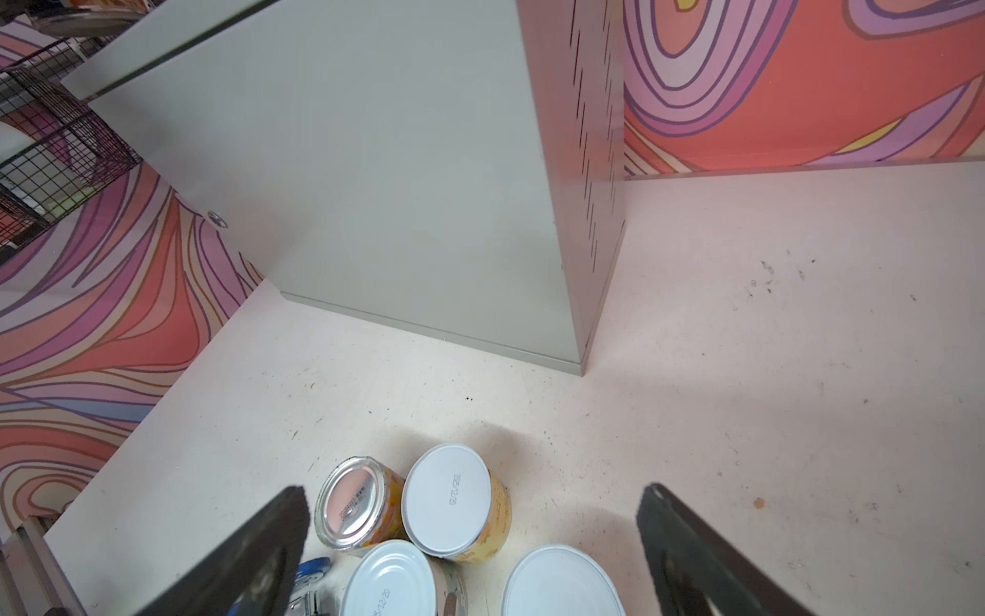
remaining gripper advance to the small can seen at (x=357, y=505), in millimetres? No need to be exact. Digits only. 118
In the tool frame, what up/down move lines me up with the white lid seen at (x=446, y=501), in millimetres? down by 158
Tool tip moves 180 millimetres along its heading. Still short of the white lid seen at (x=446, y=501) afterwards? no
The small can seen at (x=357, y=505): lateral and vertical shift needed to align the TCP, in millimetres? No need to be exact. left by 89, down by 168
